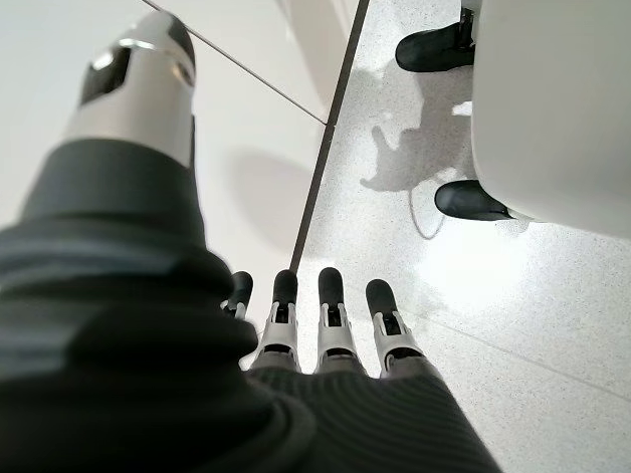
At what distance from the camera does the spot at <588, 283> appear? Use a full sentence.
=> The distance between the lens and the spot at <588, 283> is 549 millimetres.
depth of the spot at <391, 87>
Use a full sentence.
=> The photo places the spot at <391, 87> at a depth of 611 millimetres.
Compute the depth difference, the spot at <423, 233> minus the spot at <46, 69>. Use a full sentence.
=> From the camera, the spot at <423, 233> is more distant than the spot at <46, 69> by 425 millimetres.
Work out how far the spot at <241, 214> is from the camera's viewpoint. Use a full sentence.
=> The spot at <241, 214> sits 445 millimetres from the camera.
